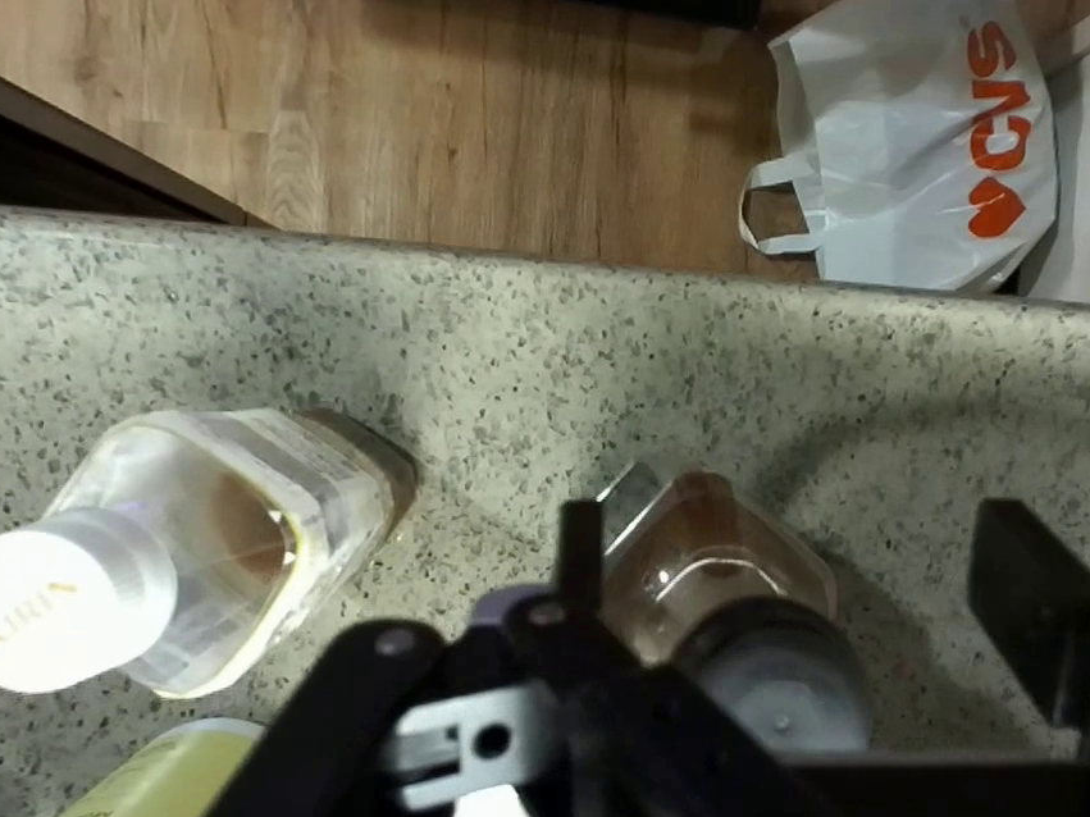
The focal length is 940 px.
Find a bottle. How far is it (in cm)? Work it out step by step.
Location: (224, 510)
Endpoints: (91, 452), (265, 649)
Apparent size = sqrt((265 - 91)**2 + (649 - 452)**2) = 263 px
Actual size ~ 6.0 cm
Depth = focal length * actual size / apparent size = 940 * 6.0 / 263 = 21.4 cm
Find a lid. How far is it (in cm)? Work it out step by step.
Location: (59, 606)
Endpoints: (30, 525), (91, 676)
Apparent size = sqrt((91 - 30)**2 + (676 - 525)**2) = 163 px
Actual size ~ 2.9 cm
Depth = focal length * actual size / apparent size = 940 * 2.9 / 163 = 16.7 cm
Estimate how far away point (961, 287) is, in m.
1.050
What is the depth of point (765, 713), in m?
0.175
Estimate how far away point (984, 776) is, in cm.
9.5
